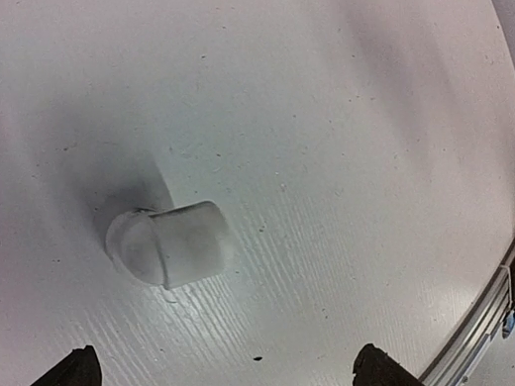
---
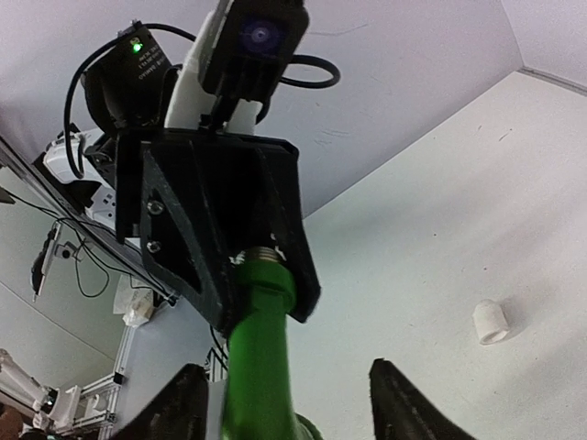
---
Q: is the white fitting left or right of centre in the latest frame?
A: Right.
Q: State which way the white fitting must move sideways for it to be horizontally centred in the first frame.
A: Right.
